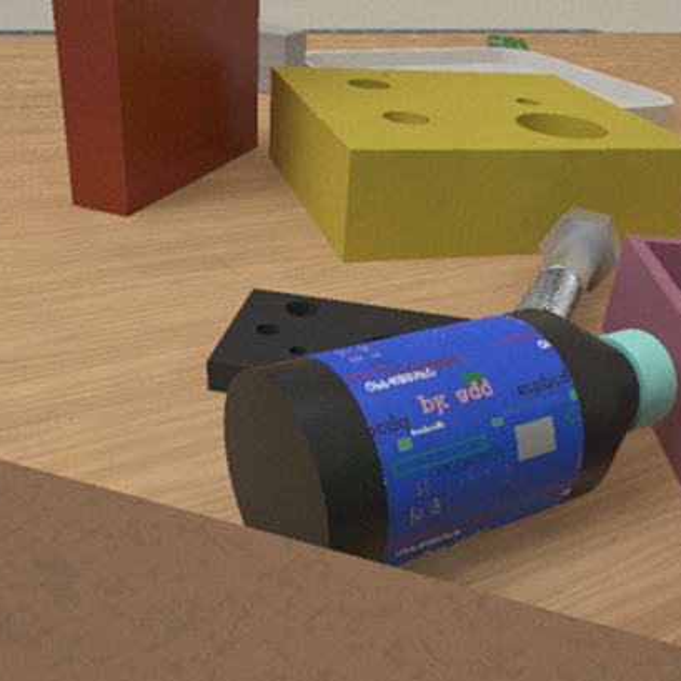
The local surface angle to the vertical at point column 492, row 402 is 50°.
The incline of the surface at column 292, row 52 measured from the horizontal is 90°.
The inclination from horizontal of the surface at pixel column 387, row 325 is 0°.
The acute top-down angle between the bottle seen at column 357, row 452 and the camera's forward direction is 58°.
